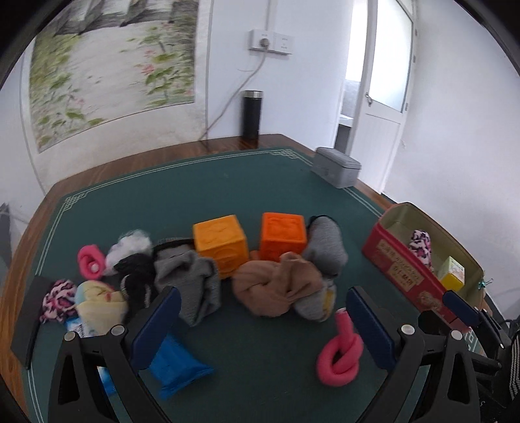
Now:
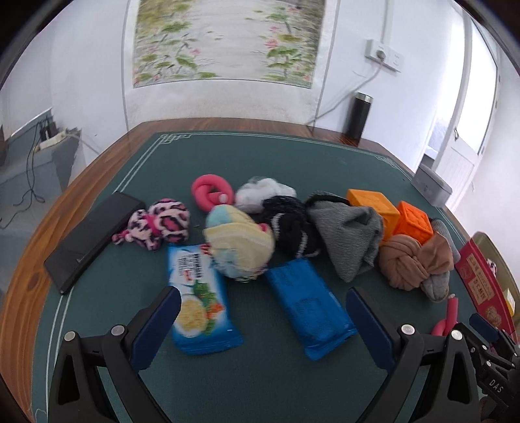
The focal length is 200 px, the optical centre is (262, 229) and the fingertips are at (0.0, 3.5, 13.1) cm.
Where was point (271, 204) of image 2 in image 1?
[119, 268]
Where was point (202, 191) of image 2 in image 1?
[83, 263]
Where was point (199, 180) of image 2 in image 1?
[81, 251]
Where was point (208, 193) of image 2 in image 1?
[87, 264]
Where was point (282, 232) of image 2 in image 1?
[130, 292]
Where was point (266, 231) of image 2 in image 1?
[111, 299]
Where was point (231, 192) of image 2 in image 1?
[102, 258]
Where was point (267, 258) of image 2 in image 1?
[118, 320]
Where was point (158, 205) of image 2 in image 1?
[54, 289]
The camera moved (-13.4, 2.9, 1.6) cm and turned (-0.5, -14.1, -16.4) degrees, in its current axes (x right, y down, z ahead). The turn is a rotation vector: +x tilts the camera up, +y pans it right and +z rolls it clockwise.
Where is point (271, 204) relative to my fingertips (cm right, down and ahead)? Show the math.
In image 1: (119, 268)
Lens distortion: too large to triangulate
Depth by eye ≈ 20.7 cm
Right of the camera = (x - centre x) · depth / focal length = (271 - 262) · 20.7 / 200 = 0.9 cm
Down from the camera = (y - centre y) · depth / focal length = (204 - 229) · 20.7 / 200 = -2.6 cm
Offset = (right, down, depth) - fingertips = (0.9, -2.6, 20.7) - (0.0, 3.5, 13.1) = (0.9, -6.1, 7.6) cm
Between the fingers? no
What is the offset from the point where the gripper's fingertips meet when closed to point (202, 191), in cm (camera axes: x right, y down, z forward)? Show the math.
In image 1: (83, 263)
Lens distortion: too large to triangulate
Depth by eye ≈ 24.3 cm
Right of the camera ≈ -7.6 cm
Down from the camera ≈ -4.7 cm
Offset = (right, down, depth) - fingertips = (-7.6, -4.7, 24.3) - (0.0, 3.5, 13.1) = (-7.6, -8.2, 11.2) cm
Between the fingers? no
